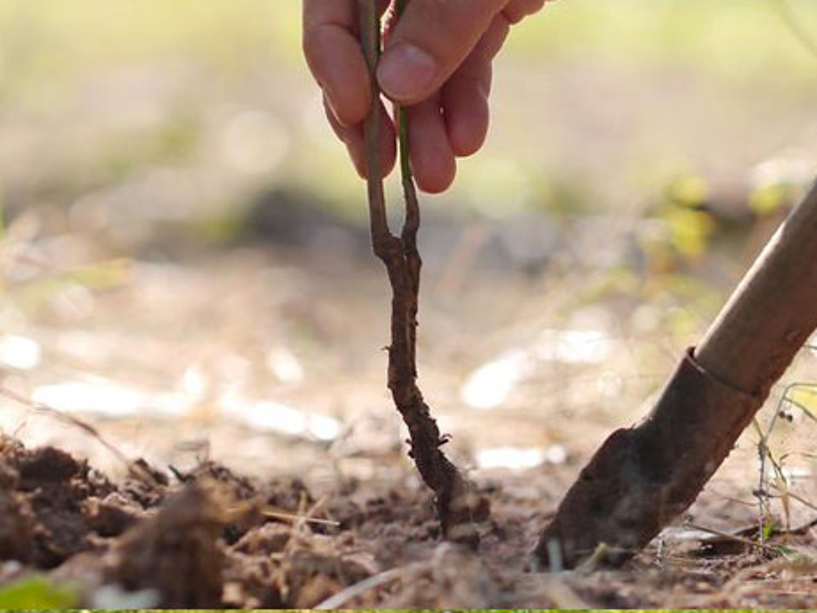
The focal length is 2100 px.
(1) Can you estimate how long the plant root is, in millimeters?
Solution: 119 mm
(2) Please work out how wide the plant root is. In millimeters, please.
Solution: 11 mm
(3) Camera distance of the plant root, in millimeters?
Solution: 786 mm
